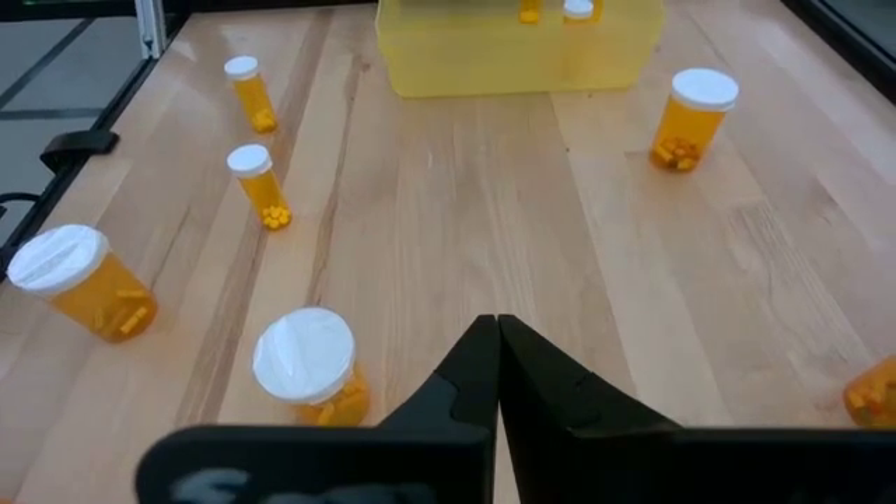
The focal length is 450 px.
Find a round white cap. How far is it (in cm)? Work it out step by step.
Position in the image: (704, 88)
Endpoints: (672, 90), (738, 90)
Size in pixels = 738 − 672 = 66 px
Real size ≈ 4.4 cm
Distance from the camera = focal length × real size ÷ size in pixels = 450 × 4.4 ÷ 66 = 30.0 cm
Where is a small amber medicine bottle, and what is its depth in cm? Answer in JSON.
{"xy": [241, 69], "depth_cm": 36.5}
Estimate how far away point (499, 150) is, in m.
0.38
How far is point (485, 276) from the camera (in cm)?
30.4
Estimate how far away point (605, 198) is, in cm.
34.4
